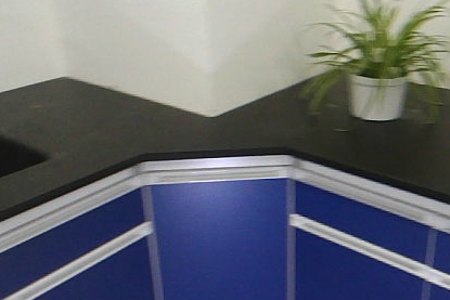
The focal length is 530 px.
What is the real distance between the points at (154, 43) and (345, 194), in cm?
72.9
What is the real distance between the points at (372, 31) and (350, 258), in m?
0.633
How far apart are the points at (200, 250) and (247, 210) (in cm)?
17.7
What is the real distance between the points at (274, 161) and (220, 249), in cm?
30.1
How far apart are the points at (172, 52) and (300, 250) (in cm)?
67.2
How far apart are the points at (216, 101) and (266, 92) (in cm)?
23.1
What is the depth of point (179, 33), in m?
1.494
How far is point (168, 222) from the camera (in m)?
1.433
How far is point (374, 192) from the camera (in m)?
1.267
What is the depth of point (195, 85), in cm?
152.0
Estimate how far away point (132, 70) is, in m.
1.667
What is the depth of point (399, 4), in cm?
179.6
